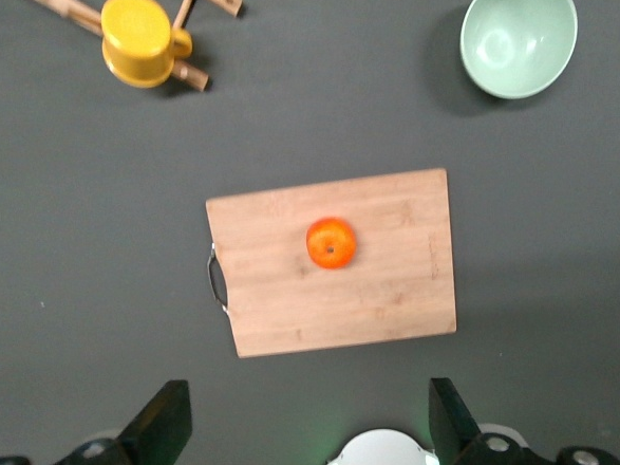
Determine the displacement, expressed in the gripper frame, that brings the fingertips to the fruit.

0.1cm right, 4.9cm up and 35.5cm forward.

